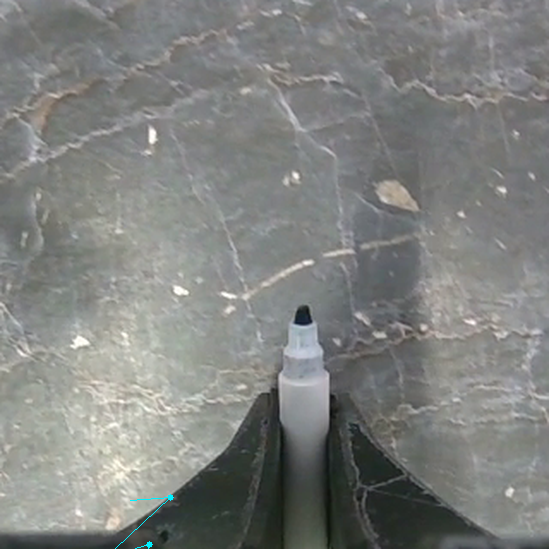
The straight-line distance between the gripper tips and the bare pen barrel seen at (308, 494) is 0.023 m.
